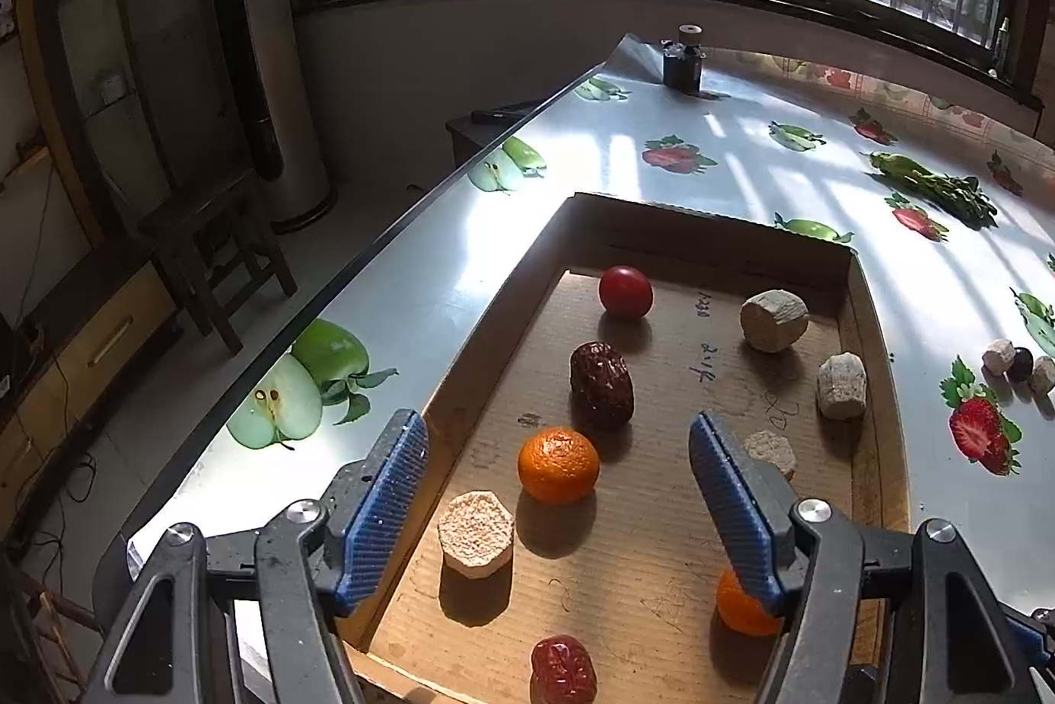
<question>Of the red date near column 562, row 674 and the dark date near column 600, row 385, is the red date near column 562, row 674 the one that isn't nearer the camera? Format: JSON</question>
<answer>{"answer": "no"}</answer>
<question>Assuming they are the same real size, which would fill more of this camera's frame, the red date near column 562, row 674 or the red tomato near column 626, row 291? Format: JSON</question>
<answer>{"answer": "the red date"}</answer>
